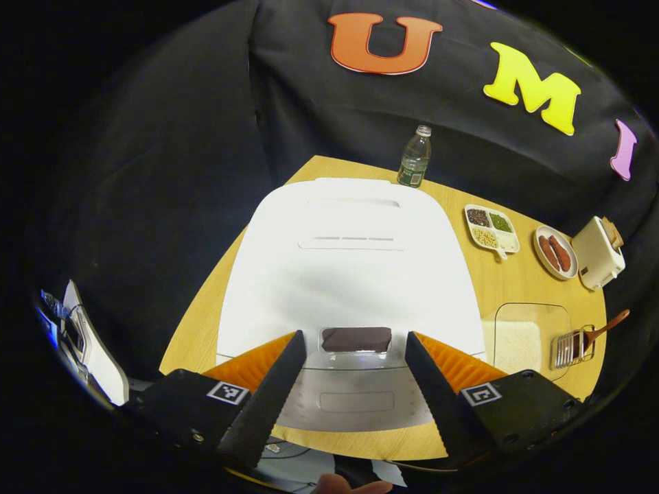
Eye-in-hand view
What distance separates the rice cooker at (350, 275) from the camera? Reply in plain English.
Roughly 7.6 inches.

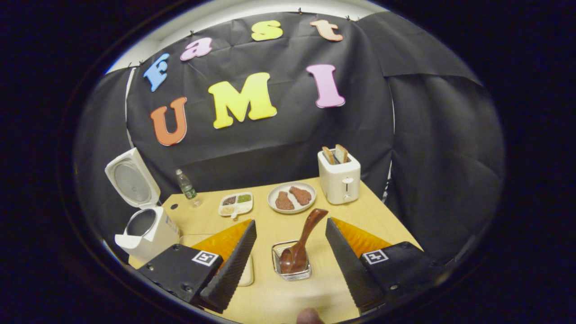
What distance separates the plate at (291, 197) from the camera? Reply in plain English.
Roughly 24.2 inches.

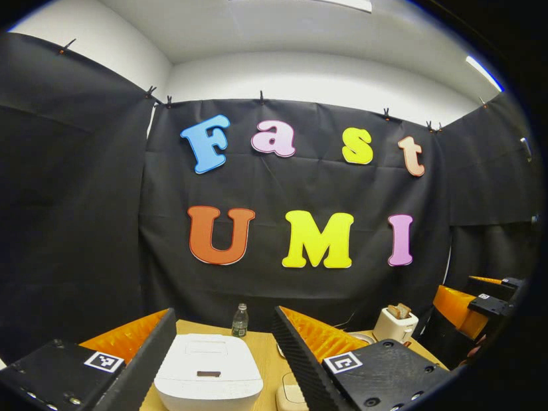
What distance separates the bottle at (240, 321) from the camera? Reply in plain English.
Roughly 26.6 inches.

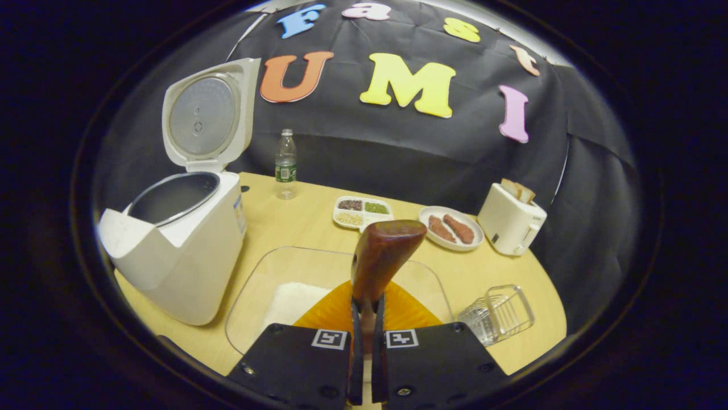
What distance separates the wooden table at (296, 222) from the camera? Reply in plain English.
Roughly 17.4 inches.

